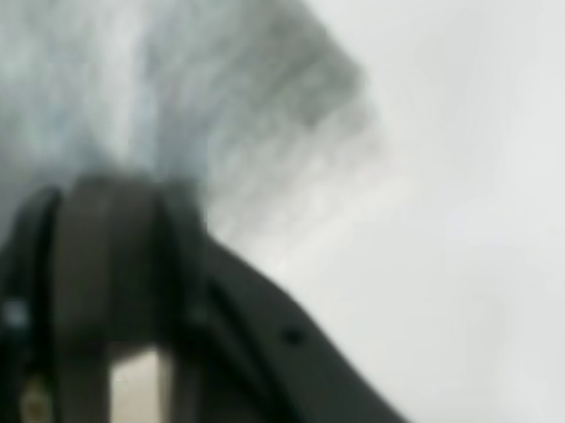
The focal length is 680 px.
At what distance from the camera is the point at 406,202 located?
13.0 cm

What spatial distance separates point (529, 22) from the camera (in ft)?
0.47

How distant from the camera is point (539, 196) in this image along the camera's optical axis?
0.13m

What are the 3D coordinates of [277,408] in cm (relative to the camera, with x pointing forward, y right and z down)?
(7.3, -0.1, 2.1)

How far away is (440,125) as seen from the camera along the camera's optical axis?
13.5 centimetres

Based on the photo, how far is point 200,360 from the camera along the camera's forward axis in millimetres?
88

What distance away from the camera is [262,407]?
0.07m

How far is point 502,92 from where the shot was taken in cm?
13.8

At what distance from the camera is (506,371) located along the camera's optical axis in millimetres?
122

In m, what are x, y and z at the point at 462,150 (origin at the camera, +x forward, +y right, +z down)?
(0.134, 0.031, -0.010)

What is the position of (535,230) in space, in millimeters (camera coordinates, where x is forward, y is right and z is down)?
(130, 42, 4)

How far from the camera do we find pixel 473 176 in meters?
0.13
